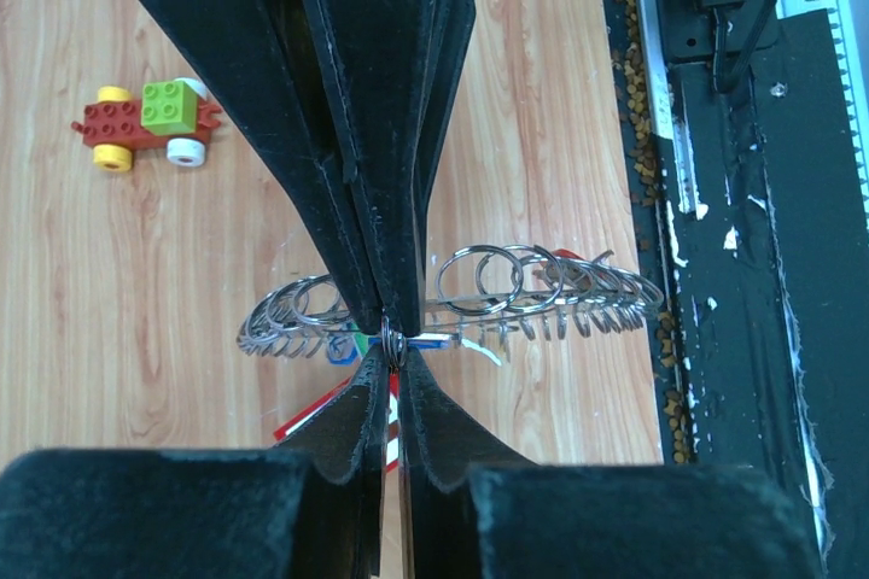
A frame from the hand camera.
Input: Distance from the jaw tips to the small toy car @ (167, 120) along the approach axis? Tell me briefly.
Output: 0.249 meters from the fingertips.
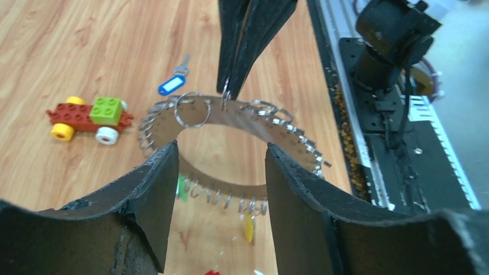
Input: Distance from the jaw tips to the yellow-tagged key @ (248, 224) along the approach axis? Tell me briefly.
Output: 0.036 meters from the fingertips.
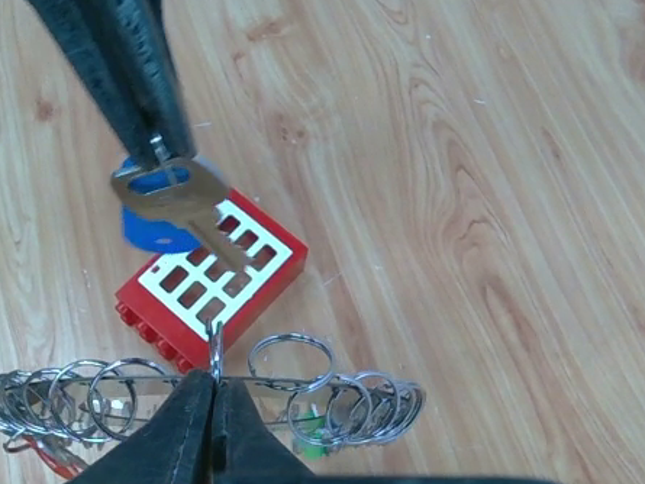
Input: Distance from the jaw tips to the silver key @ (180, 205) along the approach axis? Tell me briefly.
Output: 0.025 meters from the fingertips.
